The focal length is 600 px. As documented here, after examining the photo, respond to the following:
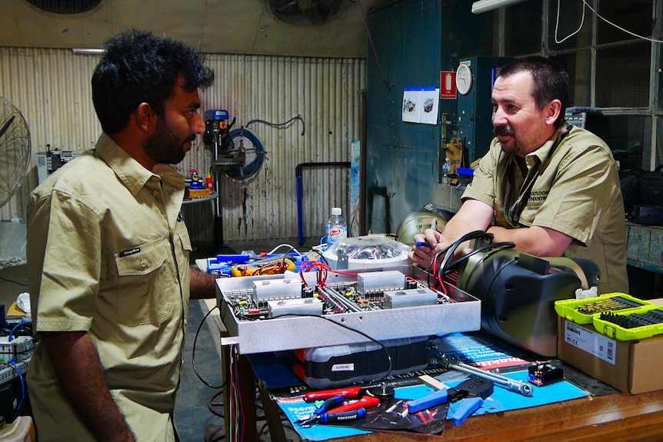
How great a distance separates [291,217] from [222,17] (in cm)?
237

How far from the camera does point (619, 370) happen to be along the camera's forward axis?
1.45 metres

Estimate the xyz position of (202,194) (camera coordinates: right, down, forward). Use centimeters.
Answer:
(-124, -26, 579)

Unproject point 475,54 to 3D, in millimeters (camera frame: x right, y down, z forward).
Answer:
(1243, -1438, 5203)

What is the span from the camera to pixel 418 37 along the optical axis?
5.46 metres

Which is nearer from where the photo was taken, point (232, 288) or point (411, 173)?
point (232, 288)

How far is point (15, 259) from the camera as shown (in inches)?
242

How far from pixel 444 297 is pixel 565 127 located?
3.28ft

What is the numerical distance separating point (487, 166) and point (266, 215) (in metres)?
4.84

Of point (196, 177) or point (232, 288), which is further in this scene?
point (196, 177)

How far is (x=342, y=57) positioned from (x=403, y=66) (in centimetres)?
145

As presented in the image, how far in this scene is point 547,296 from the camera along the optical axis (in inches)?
62.6

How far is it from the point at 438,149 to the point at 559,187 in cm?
317

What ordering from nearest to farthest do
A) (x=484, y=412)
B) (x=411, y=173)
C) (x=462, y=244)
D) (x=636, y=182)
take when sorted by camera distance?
(x=484, y=412), (x=462, y=244), (x=636, y=182), (x=411, y=173)

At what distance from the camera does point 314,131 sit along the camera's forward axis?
716 centimetres

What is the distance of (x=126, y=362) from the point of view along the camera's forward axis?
55.9 inches

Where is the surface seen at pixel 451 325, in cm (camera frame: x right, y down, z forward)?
(30, 26, 149)

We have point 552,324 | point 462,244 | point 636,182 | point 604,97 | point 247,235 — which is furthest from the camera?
point 247,235

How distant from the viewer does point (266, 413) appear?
61.2 inches

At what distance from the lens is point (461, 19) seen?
509 centimetres

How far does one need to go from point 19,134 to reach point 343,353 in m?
4.03

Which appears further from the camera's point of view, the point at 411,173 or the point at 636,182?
the point at 411,173

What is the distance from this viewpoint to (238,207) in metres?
6.98
